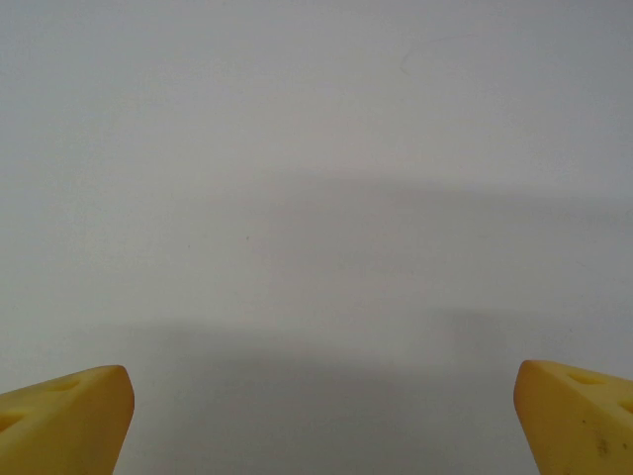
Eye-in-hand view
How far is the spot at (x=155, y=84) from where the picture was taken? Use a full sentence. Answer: In this image, the depth of the spot at (x=155, y=84) is roughly 22.5 cm.
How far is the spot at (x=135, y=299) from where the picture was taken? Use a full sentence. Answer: In this image, the depth of the spot at (x=135, y=299) is roughly 14.6 cm.
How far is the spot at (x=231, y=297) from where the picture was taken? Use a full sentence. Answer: In this image, the depth of the spot at (x=231, y=297) is roughly 14.9 cm.
